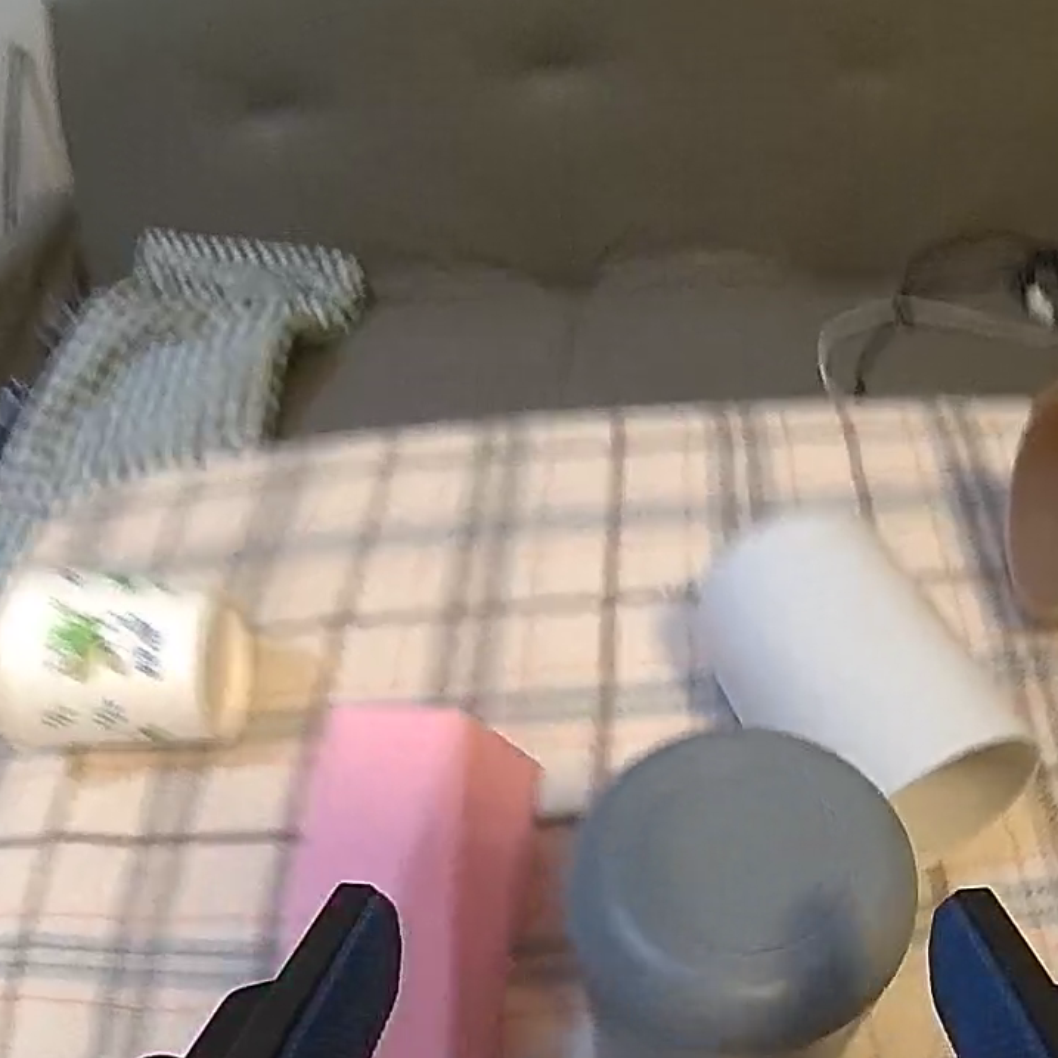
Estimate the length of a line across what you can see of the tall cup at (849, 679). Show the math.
Physical size ≈ 11.6 cm
Edge pixels: (738, 542), (975, 834)
Apparent size = sqrt((975 - 738)^2 + (834 - 542)^2) = 376 px
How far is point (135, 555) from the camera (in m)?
0.367
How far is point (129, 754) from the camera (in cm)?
29.9
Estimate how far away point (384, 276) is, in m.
0.890
